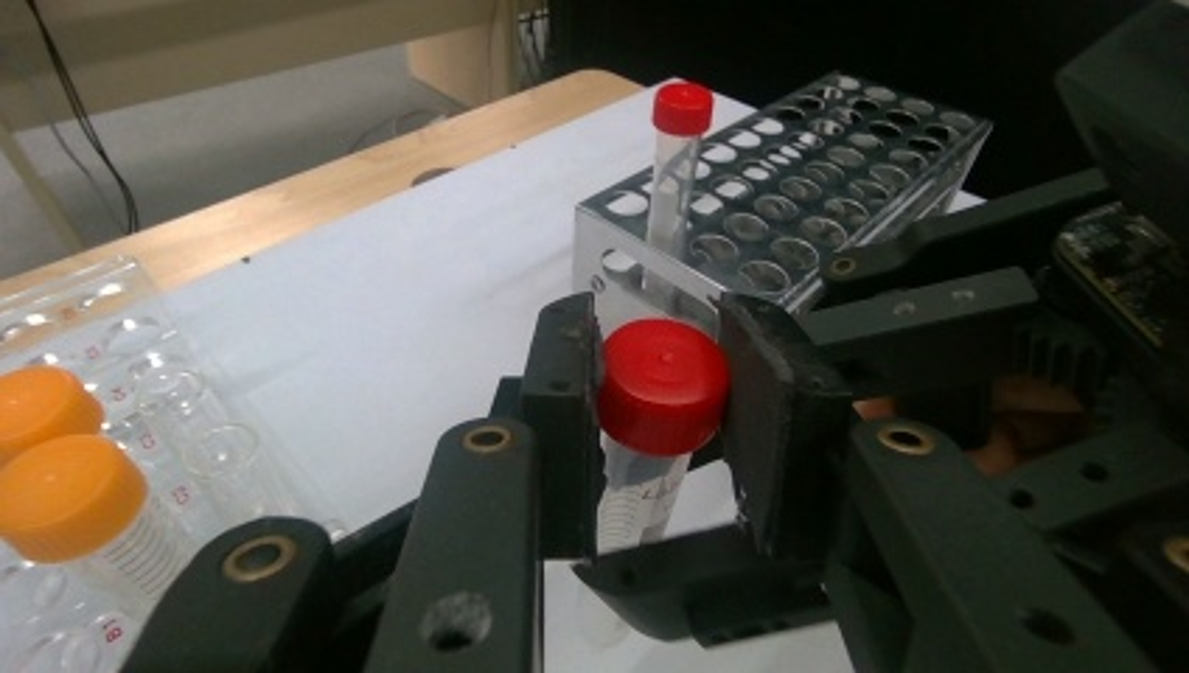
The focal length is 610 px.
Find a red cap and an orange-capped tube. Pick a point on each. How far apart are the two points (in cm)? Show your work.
Red cap: pixel (663, 391), depth ≈ 9.4 cm
Orange-capped tube: pixel (79, 511), depth ≈ 10.6 cm
Offset in the image plane ≈ 10.3 cm
Depth offset = 10.6 − 9.4 = 1.2 cm
Distance = √(offset in the image plane² + depth offset²) = √(10.3² + 1.2²) = 10.4 cm
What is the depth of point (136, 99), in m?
1.221
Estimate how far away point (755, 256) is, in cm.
24.5
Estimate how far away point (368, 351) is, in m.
0.298
